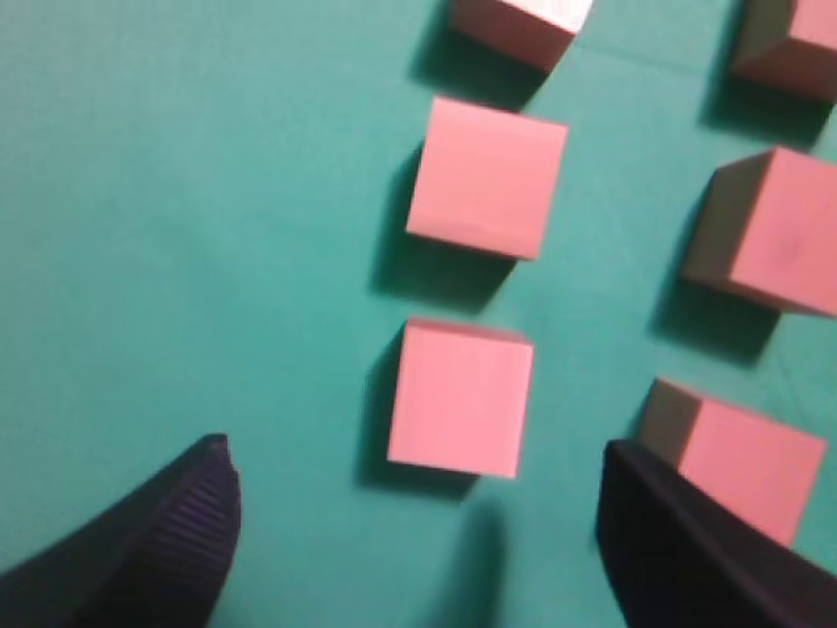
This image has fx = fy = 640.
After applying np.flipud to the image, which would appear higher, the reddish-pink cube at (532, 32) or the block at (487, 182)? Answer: the block
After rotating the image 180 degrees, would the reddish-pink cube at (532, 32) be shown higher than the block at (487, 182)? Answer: no
